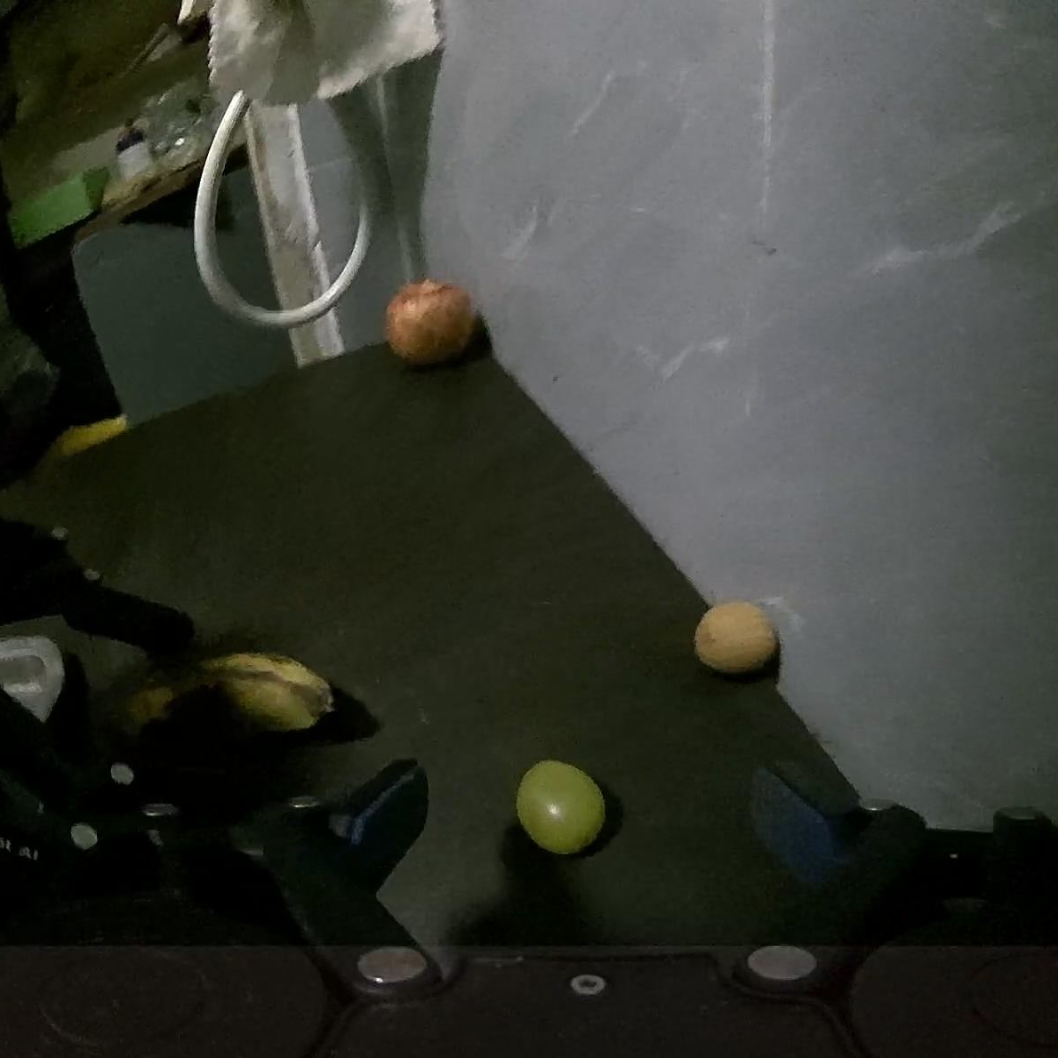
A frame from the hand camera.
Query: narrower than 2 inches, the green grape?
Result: Yep.
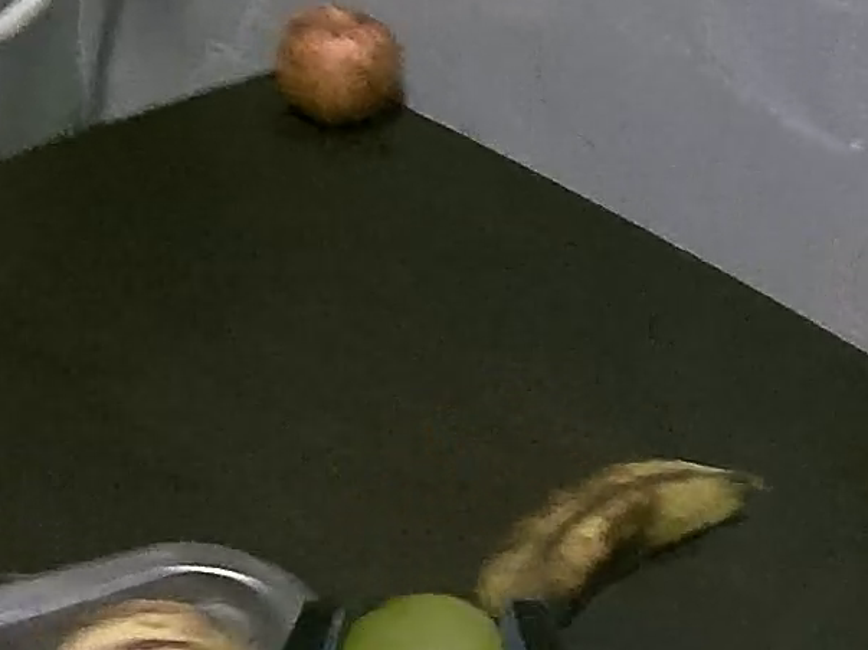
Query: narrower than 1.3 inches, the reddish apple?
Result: Nope.
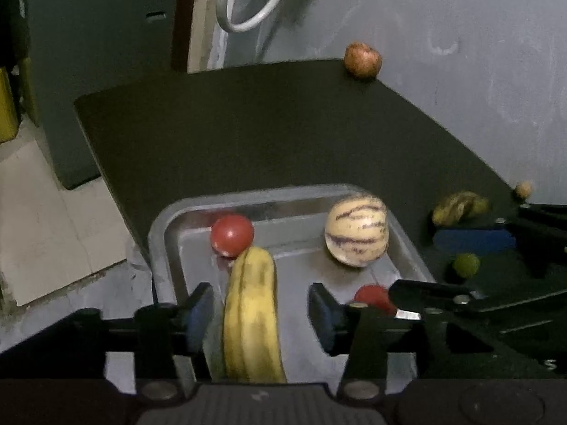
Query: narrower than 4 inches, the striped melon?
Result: Yep.
